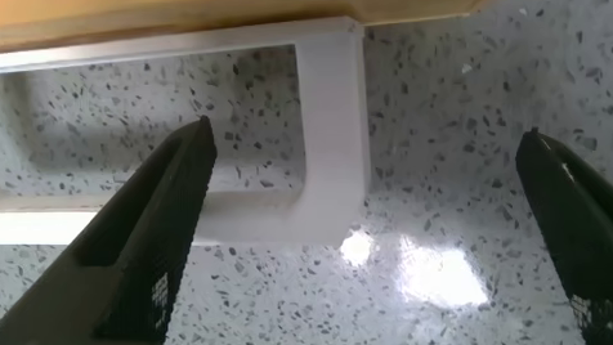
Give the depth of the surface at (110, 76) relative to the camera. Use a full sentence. From the lens, the surface at (110, 76) is about 158 millimeters away.
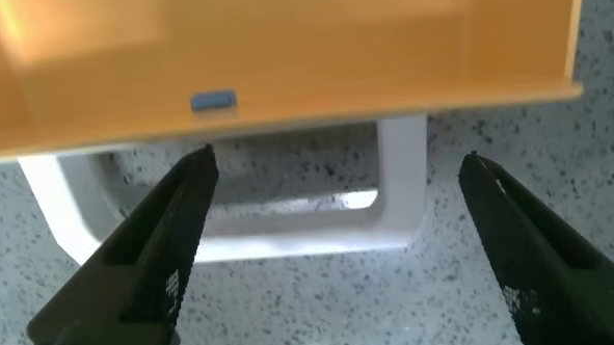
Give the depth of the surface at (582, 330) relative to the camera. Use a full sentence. From the lens, the surface at (582, 330) is about 64 millimeters away.
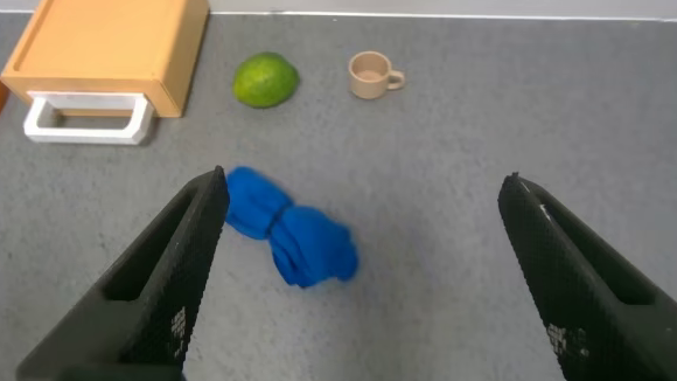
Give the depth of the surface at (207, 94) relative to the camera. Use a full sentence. From the lens, the surface at (207, 94) is about 527 millimeters away.
